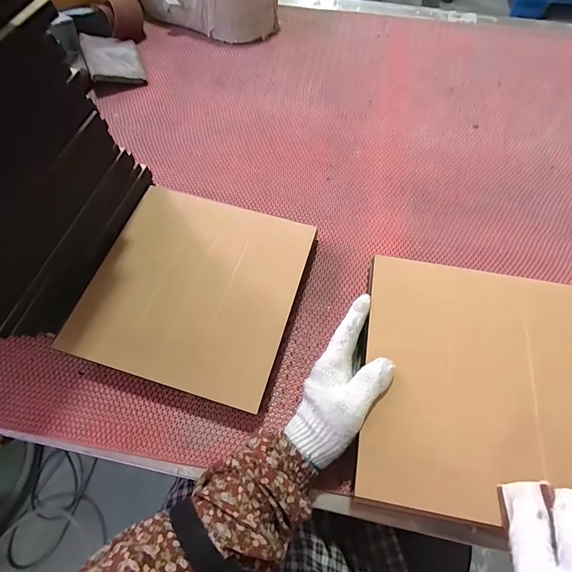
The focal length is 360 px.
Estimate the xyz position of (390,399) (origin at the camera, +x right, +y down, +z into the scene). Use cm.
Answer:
(10.0, 10.9, 34.6)

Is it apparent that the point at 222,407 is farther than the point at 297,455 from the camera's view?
Yes

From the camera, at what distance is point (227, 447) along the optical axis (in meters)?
0.39

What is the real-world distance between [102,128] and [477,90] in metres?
0.61

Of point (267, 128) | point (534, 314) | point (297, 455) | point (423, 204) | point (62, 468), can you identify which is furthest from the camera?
point (62, 468)

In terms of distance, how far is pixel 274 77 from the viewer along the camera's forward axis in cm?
65.2

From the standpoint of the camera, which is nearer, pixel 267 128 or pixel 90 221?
pixel 90 221

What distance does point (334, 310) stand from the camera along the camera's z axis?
46.5cm

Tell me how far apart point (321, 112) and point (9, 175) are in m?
0.48

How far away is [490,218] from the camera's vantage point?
52.3cm

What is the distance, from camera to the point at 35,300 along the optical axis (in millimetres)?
363

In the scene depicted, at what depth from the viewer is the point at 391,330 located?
0.38m

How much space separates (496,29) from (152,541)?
37.28 inches

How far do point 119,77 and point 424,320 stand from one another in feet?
2.03

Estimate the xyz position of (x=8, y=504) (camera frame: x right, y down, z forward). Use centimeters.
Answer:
(-72.5, 57.2, 94.4)

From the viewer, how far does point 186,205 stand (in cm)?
48.2

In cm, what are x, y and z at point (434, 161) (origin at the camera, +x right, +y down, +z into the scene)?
(23.3, -19.5, 56.6)

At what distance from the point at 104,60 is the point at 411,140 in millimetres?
535

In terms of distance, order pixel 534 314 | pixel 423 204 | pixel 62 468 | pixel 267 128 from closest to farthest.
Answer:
1. pixel 534 314
2. pixel 423 204
3. pixel 267 128
4. pixel 62 468

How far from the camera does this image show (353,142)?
0.59 m

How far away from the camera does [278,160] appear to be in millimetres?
580

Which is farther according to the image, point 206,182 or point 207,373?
point 206,182

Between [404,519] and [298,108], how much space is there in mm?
607
